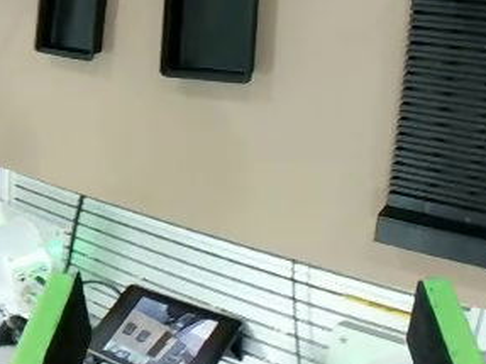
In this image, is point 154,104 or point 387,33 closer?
point 387,33

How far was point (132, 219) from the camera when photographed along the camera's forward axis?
1.064 meters

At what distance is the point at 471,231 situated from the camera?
1.901 feet

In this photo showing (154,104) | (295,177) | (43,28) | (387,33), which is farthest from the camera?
(43,28)

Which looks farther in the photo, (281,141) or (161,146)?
(161,146)

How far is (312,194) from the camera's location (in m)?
0.712

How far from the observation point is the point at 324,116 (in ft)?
2.261

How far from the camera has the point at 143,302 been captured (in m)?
1.041

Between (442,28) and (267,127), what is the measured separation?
0.249 metres

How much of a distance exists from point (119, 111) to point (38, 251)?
0.466 m

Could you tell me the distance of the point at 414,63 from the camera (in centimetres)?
60.1

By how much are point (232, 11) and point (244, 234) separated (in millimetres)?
283

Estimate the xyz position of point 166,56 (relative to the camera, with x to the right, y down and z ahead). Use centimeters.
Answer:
(-9.8, -16.0, 76.4)

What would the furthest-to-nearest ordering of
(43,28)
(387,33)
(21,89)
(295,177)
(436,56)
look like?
(21,89) → (43,28) → (295,177) → (387,33) → (436,56)

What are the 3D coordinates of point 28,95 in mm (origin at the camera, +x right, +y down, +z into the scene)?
(-361, -140, 963)

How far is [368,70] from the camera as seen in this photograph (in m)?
0.651

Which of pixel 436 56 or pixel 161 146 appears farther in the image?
pixel 161 146

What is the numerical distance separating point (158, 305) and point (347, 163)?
1.607 feet

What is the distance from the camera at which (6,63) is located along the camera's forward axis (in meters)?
0.986

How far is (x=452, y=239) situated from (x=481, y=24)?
21.7 cm

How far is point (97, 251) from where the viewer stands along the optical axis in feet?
3.701

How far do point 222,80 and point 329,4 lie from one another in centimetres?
15.6

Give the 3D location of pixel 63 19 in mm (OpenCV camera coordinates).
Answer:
(-281, -250, 893)
